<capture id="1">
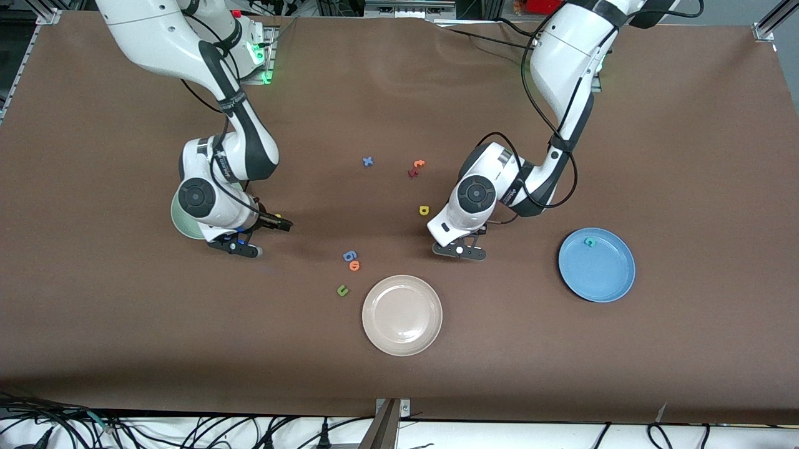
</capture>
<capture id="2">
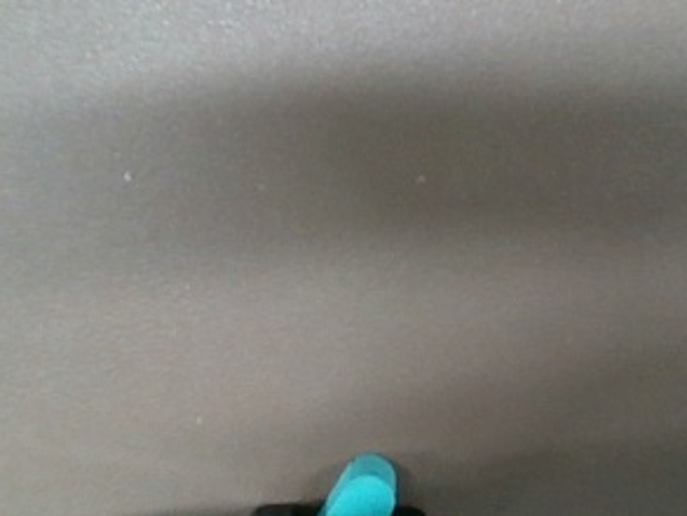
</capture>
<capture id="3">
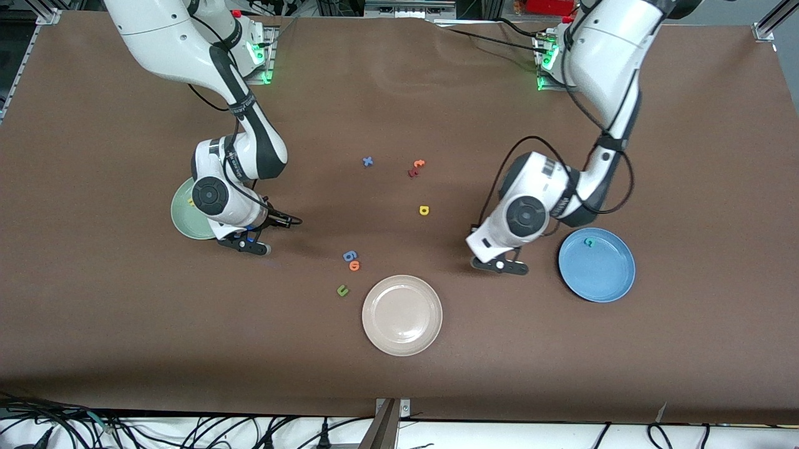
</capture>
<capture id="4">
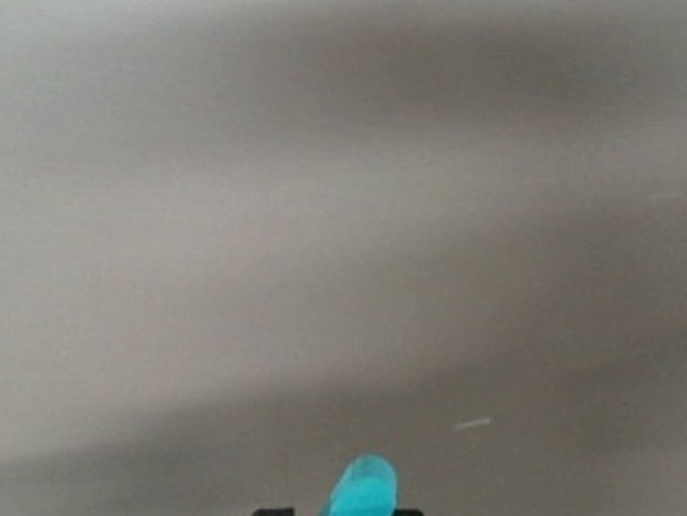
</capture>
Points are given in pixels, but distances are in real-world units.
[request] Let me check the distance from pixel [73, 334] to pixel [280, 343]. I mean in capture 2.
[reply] ~3.4 centimeters
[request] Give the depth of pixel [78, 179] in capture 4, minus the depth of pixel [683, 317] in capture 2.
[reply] 4.6 centimeters
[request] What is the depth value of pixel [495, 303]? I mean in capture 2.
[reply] ~14.8 centimeters
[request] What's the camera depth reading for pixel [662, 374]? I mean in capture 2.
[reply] ~14.9 centimeters
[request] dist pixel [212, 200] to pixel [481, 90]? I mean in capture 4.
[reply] ~6.1 centimeters
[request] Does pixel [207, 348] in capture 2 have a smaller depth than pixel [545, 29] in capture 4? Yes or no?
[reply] yes
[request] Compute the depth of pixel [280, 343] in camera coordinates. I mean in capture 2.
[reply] ~15.2 centimeters
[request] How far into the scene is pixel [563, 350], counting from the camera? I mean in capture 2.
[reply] ~14.9 centimeters
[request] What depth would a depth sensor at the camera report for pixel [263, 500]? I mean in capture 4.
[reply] ~21.6 centimeters
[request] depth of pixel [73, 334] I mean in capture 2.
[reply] ~15.3 centimeters
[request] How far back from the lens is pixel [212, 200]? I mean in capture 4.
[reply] ~19.3 centimeters
